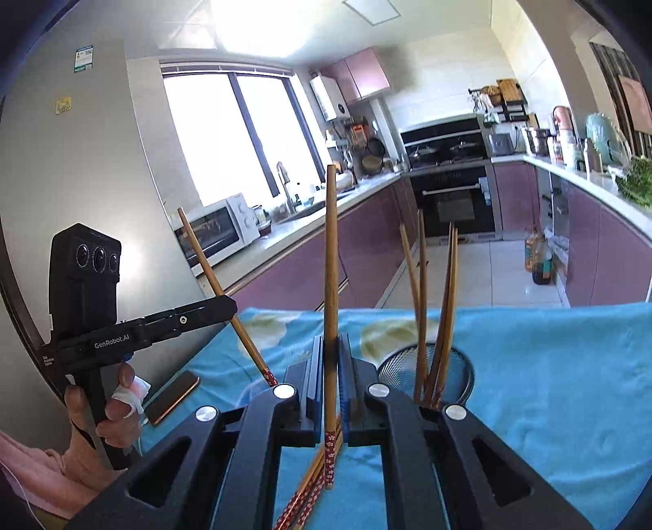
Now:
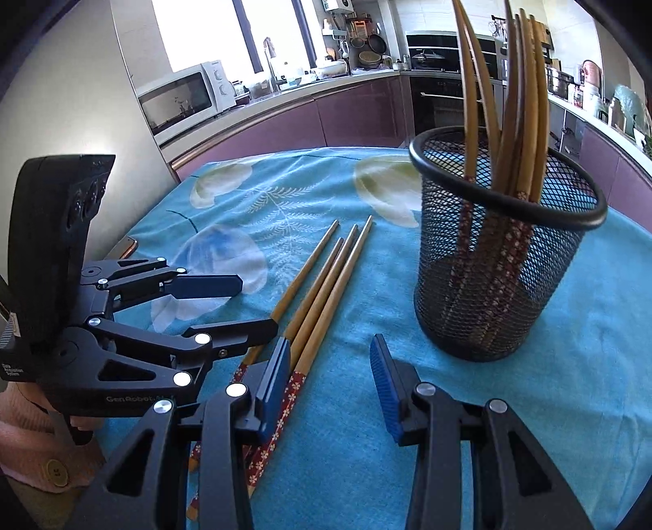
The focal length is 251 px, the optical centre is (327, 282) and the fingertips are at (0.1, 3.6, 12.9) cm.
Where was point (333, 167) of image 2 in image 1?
[346, 332]
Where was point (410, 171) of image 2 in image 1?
[399, 335]
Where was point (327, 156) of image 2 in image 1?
[342, 321]
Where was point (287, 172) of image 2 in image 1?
[314, 335]
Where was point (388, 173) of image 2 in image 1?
[383, 339]
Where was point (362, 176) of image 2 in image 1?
[365, 342]
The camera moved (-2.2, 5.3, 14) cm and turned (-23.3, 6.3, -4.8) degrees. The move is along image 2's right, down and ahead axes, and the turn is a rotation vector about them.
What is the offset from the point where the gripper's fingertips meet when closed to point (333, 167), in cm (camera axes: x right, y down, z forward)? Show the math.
Match in image 1: (346, 332)
Lens distortion: too large to triangulate
Depth ~ 28.2 cm
Right of the camera ~ 0.7 cm
Down from the camera ~ -14.0 cm
Offset = (right, down, depth) - fingertips = (0.7, -14.0, 28.2) - (0.1, 3.6, 12.9) = (0.6, -17.6, 15.3) cm
Would closing now pinch that exact spot? no
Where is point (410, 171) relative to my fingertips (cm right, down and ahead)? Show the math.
Match in image 1: (399, 335)
Lens distortion: too large to triangulate
Depth ~ 24.2 cm
Right of the camera ~ 8.9 cm
Down from the camera ~ -12.0 cm
Offset = (right, down, depth) - fingertips = (8.9, -12.0, 24.2) - (0.1, 3.6, 12.9) = (8.8, -15.6, 11.3) cm
Would closing now pinch that exact spot? no
